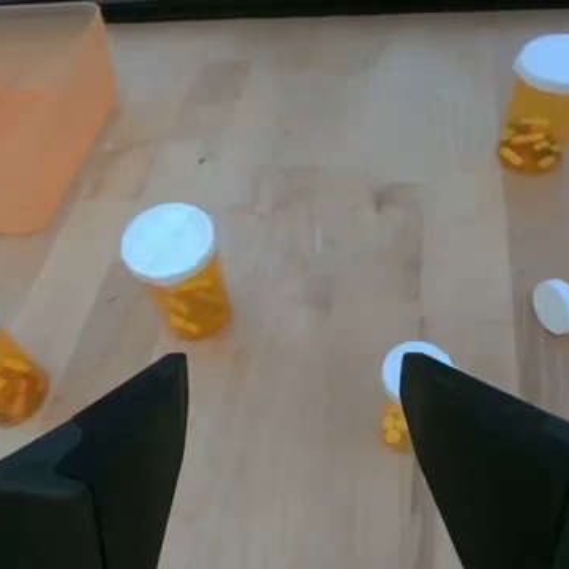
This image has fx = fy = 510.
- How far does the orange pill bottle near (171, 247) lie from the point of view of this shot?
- 0.24 m.
